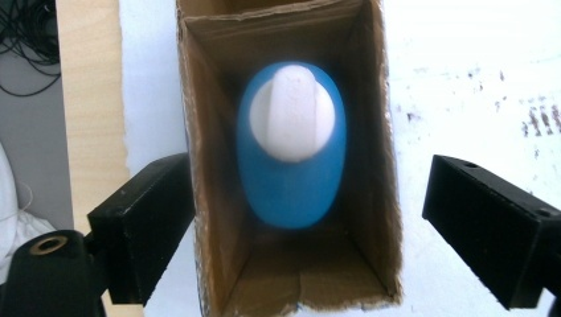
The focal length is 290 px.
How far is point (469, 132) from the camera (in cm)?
28.9
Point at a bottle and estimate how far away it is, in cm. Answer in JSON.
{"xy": [291, 144], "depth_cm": 10.4}
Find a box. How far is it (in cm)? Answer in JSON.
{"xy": [379, 164], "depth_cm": 14.2}
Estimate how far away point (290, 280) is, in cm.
16.7
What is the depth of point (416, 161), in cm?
29.0
